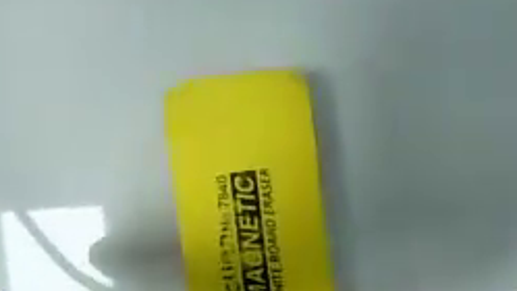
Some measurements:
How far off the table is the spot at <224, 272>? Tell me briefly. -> Its height is 2.6 cm.
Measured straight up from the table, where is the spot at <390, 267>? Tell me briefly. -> Its height is 0.0 cm.
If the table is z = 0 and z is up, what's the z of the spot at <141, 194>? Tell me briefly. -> It's 0.0 cm up.
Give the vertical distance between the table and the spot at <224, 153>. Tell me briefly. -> Its height is 2.6 cm.
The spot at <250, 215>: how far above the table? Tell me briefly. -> It's 2.6 cm up.
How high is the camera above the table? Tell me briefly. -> The camera is at 16.8 cm.
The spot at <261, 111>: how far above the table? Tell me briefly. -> It's 2.6 cm up.
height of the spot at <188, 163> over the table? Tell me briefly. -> It's 2.6 cm up.
